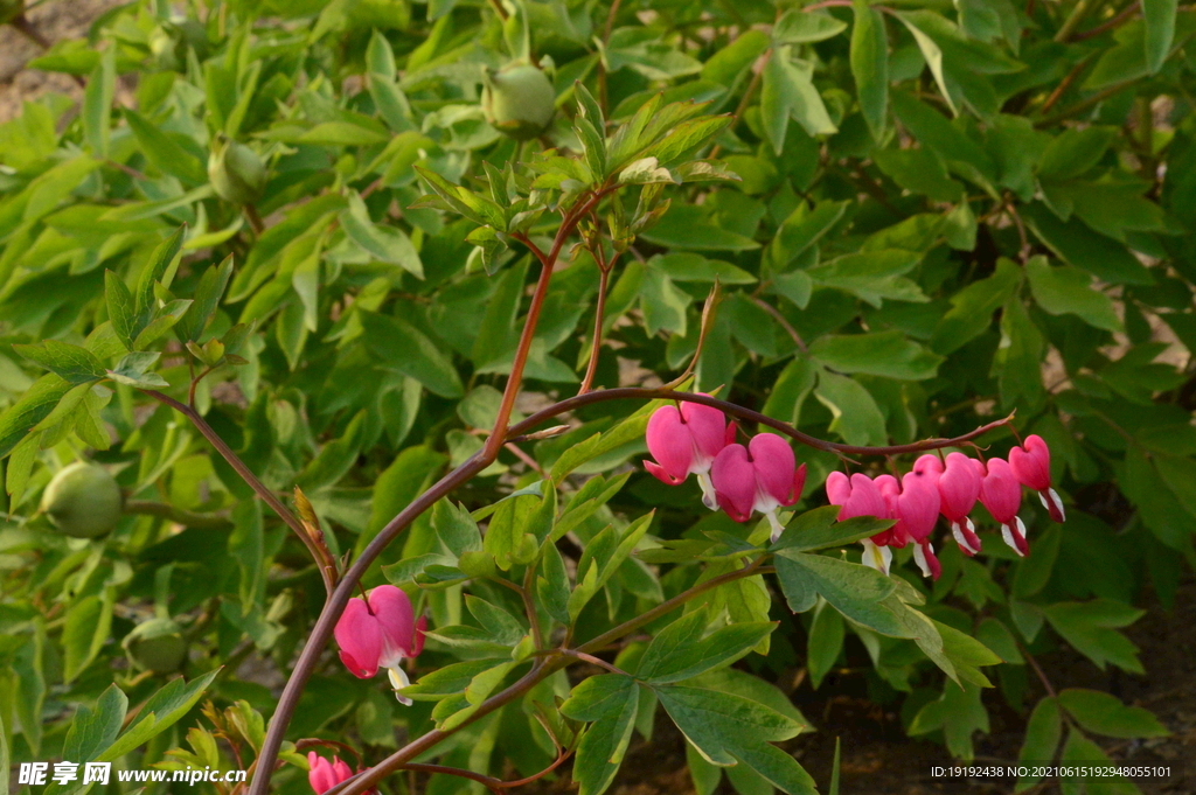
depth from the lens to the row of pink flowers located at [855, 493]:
15.4 in
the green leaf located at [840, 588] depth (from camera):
14.6 in
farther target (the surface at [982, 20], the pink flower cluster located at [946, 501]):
the surface at [982, 20]
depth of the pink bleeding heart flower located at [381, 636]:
15.3 in
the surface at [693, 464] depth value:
15.7 in
